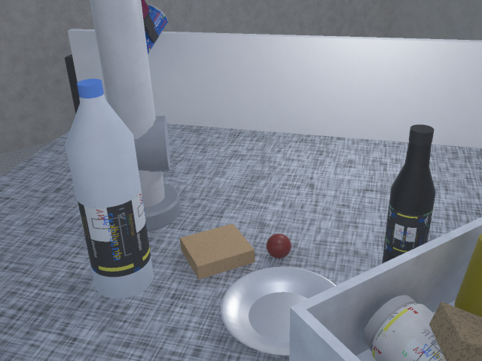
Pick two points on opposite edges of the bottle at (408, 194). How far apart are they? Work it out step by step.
Physical size ≈ 5.8 cm
Opposite edges: (390, 192), (434, 198)
Size in pixels = sqrt((434 - 390)^2 + (198 - 192)^2) = 44 px
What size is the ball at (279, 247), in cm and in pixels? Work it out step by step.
Physical size ≈ 3.9 cm
Opposite edges: (279, 233), (279, 258)
Size in pixels = 258 - 233 = 25 px
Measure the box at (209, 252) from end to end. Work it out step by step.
Physical size ≈ 9.9 cm
Opposite edges: (187, 259), (246, 241)
Size in pixels = sqrt((246 - 187)^2 + (259 - 241)^2) = 62 px
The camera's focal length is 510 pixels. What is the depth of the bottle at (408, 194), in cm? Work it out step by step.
Distance = focal length * physical size / size in pixels = 510 * 5.8 / 44 = 67.2 cm
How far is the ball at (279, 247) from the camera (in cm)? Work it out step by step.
Distance = focal length * physical size / size in pixels = 510 * 3.9 / 25 = 79.6 cm
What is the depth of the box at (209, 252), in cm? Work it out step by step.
Distance = focal length * physical size / size in pixels = 510 * 9.9 / 62 = 81.4 cm
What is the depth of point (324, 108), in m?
1.21
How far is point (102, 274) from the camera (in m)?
0.72
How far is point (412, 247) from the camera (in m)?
0.73
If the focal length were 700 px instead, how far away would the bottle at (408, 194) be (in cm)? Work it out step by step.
Distance = focal length * physical size / size in pixels = 700 * 5.8 / 44 = 92.3 cm
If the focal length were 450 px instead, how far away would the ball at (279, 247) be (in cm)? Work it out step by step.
Distance = focal length * physical size / size in pixels = 450 * 3.9 / 25 = 70.2 cm
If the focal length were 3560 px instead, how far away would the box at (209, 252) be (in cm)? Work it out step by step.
Distance = focal length * physical size / size in pixels = 3560 * 9.9 / 62 = 568.5 cm
